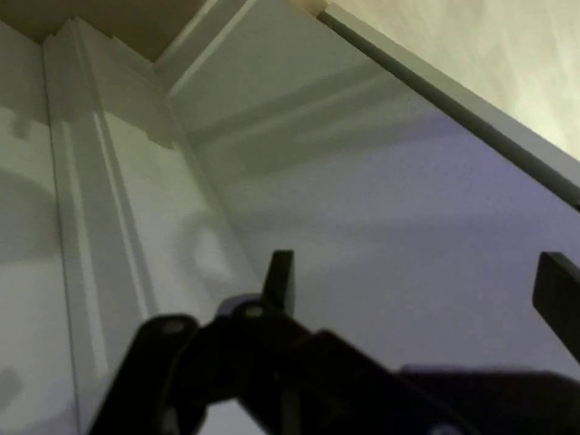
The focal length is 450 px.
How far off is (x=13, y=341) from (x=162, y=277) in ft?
0.45

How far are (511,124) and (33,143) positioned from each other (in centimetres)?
80.7

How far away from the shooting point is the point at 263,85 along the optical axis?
0.92m

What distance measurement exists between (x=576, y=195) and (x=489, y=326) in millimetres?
379

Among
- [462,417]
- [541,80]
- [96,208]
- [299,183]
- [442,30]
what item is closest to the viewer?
[462,417]

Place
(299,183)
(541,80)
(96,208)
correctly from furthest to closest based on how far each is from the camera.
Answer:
(541,80) → (299,183) → (96,208)

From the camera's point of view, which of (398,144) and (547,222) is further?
(398,144)

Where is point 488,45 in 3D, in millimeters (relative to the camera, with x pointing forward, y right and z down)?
(1940, 887, -772)

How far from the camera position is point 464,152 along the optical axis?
1.900 feet

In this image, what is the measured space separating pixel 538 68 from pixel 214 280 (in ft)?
7.44

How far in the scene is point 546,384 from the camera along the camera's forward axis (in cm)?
8.8

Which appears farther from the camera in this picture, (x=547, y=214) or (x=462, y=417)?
(x=547, y=214)

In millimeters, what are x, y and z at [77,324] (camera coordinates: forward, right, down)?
(479, -215, 109)

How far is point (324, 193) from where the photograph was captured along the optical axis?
692 mm

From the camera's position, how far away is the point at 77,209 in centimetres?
59.7

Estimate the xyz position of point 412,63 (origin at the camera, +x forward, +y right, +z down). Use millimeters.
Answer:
(1015, 283, -357)

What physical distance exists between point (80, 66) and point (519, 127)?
80.6 cm

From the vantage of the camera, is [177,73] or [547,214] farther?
[177,73]

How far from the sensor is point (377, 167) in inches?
25.78

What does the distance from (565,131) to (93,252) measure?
118.14 inches

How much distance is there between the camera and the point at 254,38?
1.02 metres

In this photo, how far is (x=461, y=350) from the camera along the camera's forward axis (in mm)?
467

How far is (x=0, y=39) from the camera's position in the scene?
922 millimetres
